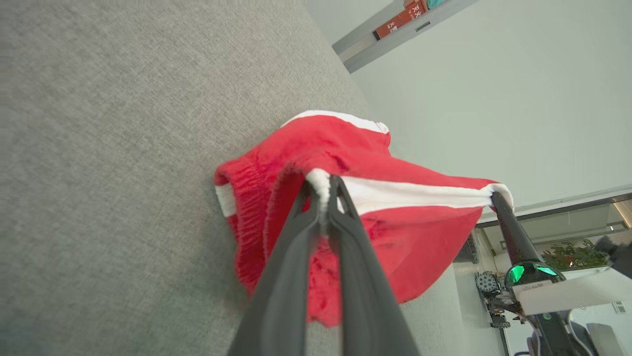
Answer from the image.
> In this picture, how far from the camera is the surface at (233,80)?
The surface at (233,80) sits about 17.3 centimetres away.
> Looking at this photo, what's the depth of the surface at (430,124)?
That's 79.5 centimetres.
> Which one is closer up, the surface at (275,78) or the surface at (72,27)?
The closer one is the surface at (72,27).
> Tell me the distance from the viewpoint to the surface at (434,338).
About 33.6 centimetres.
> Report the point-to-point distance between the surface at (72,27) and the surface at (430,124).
approx 85.0 centimetres
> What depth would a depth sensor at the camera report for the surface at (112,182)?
10.6 centimetres.
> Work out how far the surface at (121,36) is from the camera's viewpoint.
Estimated at 12.2 centimetres.
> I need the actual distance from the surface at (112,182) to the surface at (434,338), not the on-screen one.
I'd say 42.1 centimetres.
